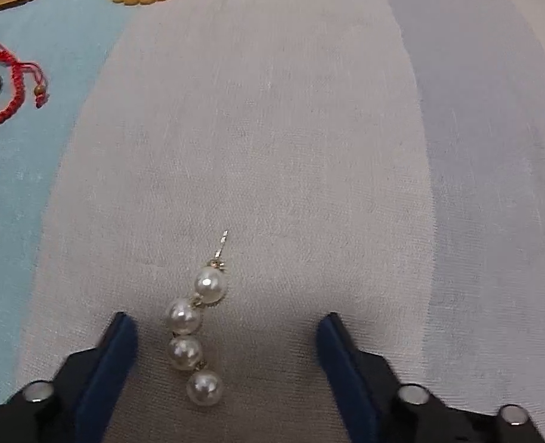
Between the surface at <434, 328> and the surface at <313, 40>, the more distant from the lens is the surface at <313, 40>.
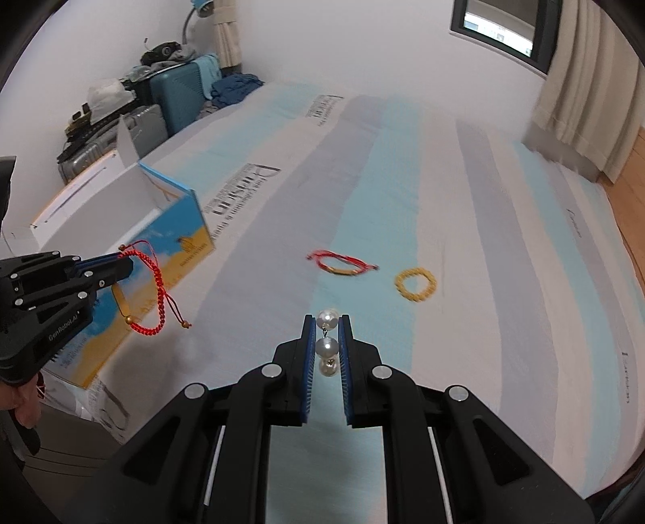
Between the surface at <423, 426> and the surface at <542, 246>, the more distant from the lens is the surface at <542, 246>.
